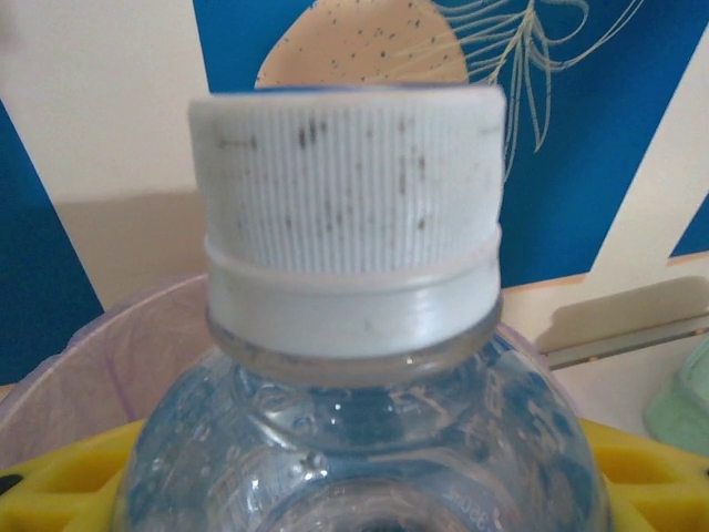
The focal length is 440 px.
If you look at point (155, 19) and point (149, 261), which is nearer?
point (155, 19)

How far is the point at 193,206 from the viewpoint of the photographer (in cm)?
34.6

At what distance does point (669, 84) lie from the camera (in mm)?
398

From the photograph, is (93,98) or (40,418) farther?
(93,98)

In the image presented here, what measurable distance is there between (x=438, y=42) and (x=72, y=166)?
0.276 meters

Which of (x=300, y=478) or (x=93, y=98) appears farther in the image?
(x=93, y=98)

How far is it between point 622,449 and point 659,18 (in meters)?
0.422

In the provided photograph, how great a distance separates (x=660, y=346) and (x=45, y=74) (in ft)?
2.486

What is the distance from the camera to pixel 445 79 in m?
0.338

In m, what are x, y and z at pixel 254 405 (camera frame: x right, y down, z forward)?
(-0.016, 0.023, 0.071)

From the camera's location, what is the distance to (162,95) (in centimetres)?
29.0

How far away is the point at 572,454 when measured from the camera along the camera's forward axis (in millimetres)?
68

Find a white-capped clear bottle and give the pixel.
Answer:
[349,211]

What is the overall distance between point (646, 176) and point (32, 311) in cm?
60.9

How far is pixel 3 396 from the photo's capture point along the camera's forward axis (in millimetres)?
402

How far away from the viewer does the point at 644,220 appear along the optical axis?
1.672 feet

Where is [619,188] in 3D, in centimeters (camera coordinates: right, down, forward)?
(28.5, -8.2, 46.5)

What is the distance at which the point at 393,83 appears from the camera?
0.325m
